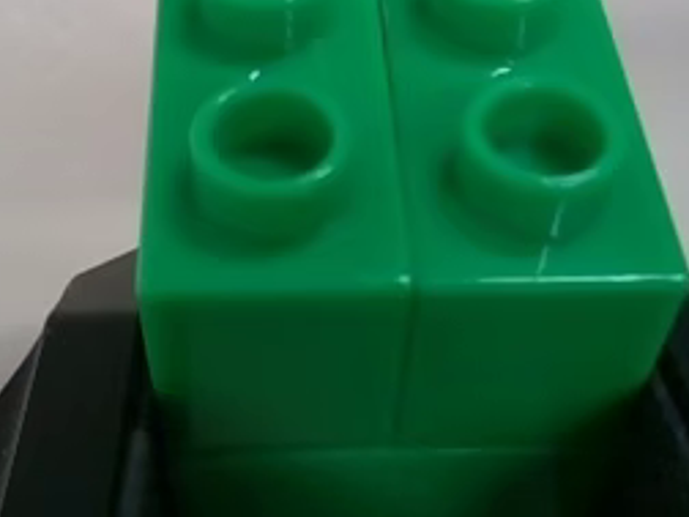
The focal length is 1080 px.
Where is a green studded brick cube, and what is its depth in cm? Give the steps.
Position in the image: (272, 288)
Edge pixels: (145, 193), (399, 176)
Apparent size = √((399 - 145)² + (193 - 176)²) = 255 px
Physical size ≈ 1.5 cm
Depth = focal length × physical size / apparent size = 1080 × 1.5 / 255 = 6.4 cm
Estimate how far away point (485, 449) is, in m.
0.069
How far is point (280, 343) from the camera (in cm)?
6.3
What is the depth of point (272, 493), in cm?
7.2
